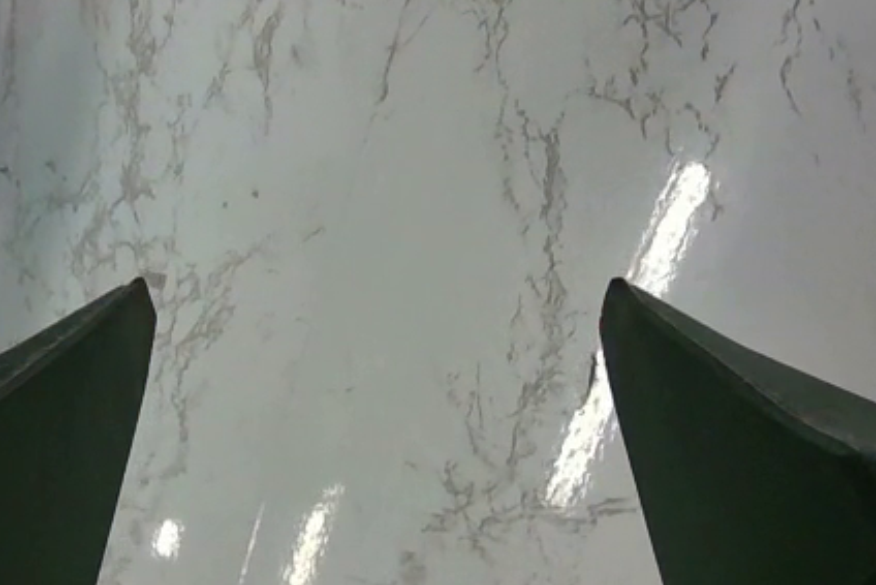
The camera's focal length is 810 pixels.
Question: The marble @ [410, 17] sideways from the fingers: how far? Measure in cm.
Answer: Probably 1.2 centimeters right.

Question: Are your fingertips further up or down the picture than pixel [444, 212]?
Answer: In the picture, the fingertips appear further down.

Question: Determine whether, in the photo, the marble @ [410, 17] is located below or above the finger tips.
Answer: The marble @ [410, 17] appears above the finger tips in the photo.

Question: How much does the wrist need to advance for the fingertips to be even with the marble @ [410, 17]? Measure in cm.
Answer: About 15.3 centimeters along the axis.

